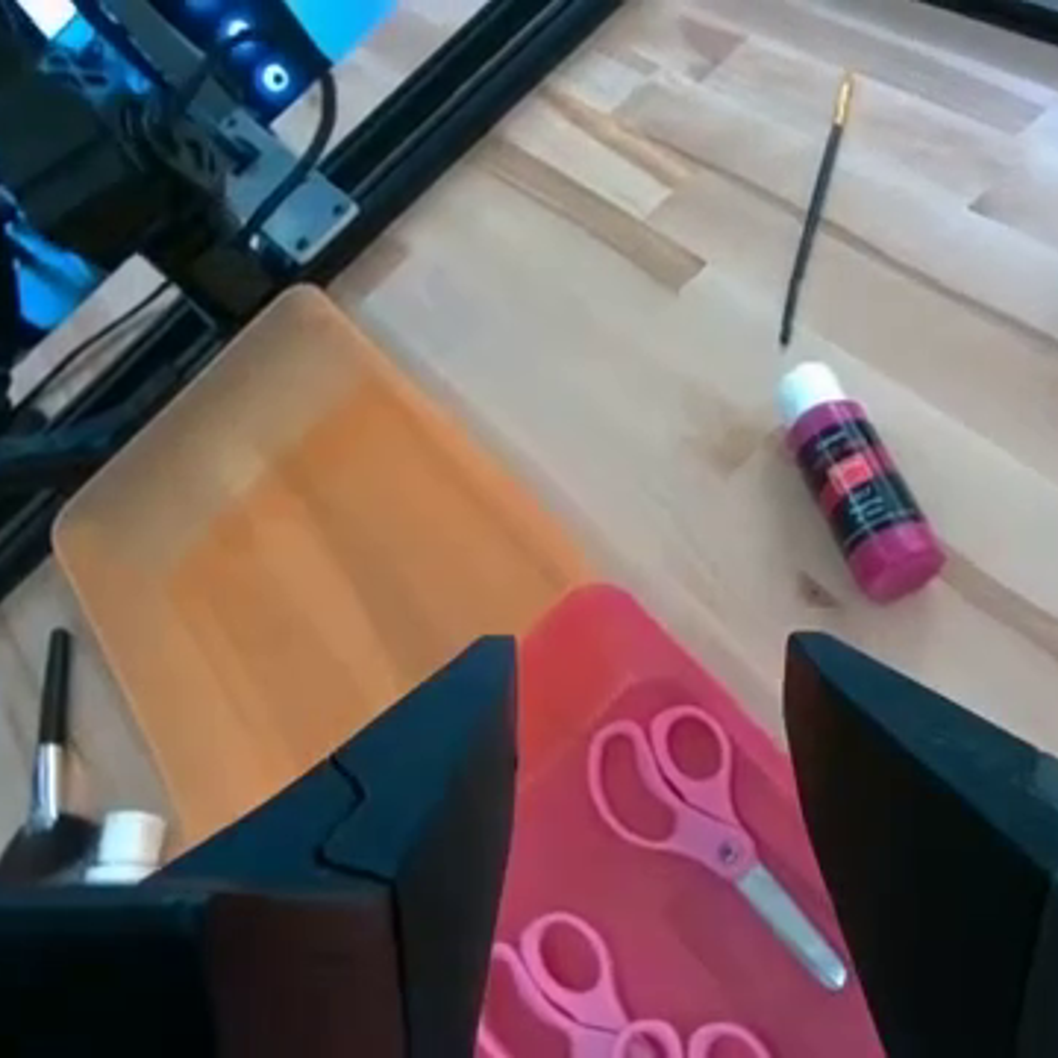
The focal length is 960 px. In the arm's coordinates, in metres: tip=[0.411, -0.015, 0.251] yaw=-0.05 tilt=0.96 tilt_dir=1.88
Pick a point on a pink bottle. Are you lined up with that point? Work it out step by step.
Pink bottle: pixel (862, 504)
Spot straight below the gripper: (965, 928)
Gap right in the picture: about -0.006 m
Gap up in the picture: about 0.143 m
Picture right, in the arm's axes = (cos(yaw), sin(yaw)) = (cos(-0.05), sin(-0.05)) = (0.999, -0.050)
Picture up, in the arm's axes = (-sin(yaw), cos(yaw)) = (0.050, 0.999)
Move = gap right * picture right + gap up * picture up = -0.006 * (0.999, -0.050) + 0.143 * (0.050, 0.999) = (0.001, 0.143) m
Goal = tip + move = (0.411, -0.015) + (0.001, 0.143) = (0.412, 0.128) m
Length of the move = sqrt(0.001^2 + 0.143^2) = 0.143 m
Lined up (within 0.02 m)? 0.143 >= 0.02, so no
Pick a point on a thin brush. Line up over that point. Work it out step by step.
Thin brush: pixel (815, 216)
Spot straight below the gripper: (965, 928)
Gap right in the picture: about -0.010 m
Gap up in the picture: about 0.321 m
Picture right, in the arm's axes = (cos(yaw), sin(yaw)) = (cos(-0.05), sin(-0.05)) = (0.999, -0.050)
Picture up, in the arm's axes = (-sin(yaw), cos(yaw)) = (0.050, 0.999)
Move = gap right * picture right + gap up * picture up = -0.010 * (0.999, -0.050) + 0.321 * (0.050, 0.999) = (0.006, 0.321) m
Goal = tip + move = (0.411, -0.015) + (0.006, 0.321) = (0.417, 0.306) m
Length of the move = sqrt(0.006^2 + 0.321^2) = 0.321 m
Lined up before moving (within 0.02 m)? 0.321 >= 0.02, so no
